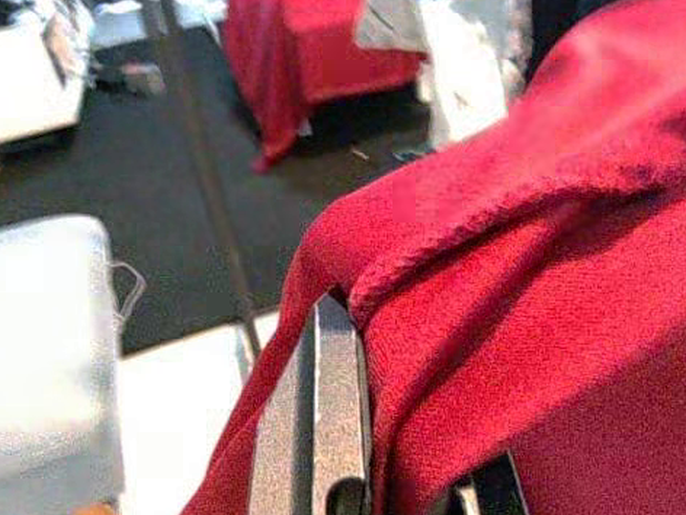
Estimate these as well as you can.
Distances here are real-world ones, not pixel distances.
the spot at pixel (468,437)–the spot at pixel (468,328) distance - 14 millimetres.
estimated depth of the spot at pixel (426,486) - 68 millimetres.
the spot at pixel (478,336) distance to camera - 77 millimetres.
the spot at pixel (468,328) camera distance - 76 millimetres.
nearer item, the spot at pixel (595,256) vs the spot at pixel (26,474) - The spot at pixel (595,256).
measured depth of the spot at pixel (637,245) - 75 millimetres.
